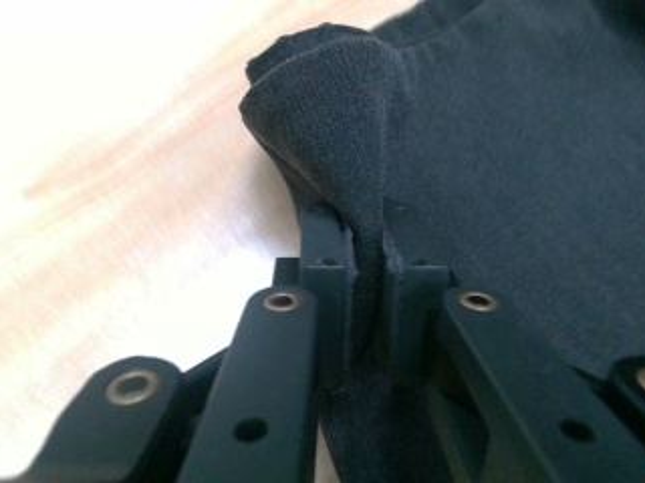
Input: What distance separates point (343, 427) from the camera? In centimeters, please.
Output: Its depth is about 9.2 cm.
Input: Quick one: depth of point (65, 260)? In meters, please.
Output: Approximately 0.120 m.
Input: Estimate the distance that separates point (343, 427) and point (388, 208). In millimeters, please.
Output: That's roughly 51 mm.
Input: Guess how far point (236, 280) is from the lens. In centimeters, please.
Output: 12.1 cm, roughly.
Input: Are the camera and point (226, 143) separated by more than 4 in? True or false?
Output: True
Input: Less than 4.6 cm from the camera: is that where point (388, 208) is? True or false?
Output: False
